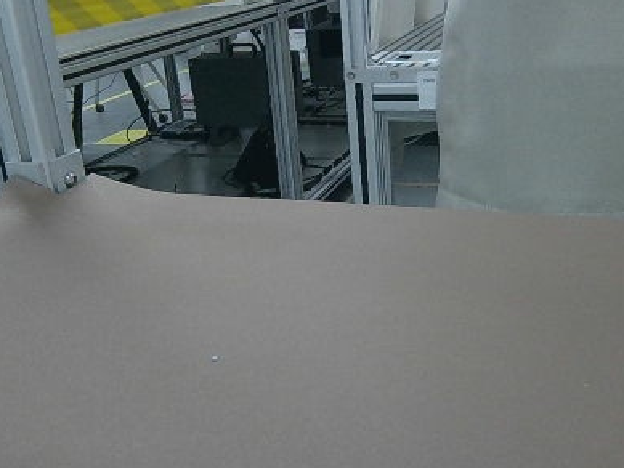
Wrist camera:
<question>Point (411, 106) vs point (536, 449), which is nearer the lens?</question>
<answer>point (536, 449)</answer>
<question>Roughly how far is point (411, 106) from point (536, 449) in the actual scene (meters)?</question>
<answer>approximately 0.813 meters</answer>
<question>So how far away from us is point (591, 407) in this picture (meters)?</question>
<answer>approximately 0.258 meters</answer>
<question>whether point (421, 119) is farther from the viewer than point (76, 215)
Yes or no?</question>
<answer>yes</answer>
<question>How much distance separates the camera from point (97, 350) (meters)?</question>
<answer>approximately 0.334 meters</answer>
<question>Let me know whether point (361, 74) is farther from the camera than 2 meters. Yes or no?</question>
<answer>no</answer>
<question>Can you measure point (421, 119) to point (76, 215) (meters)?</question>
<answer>approximately 0.609 meters</answer>
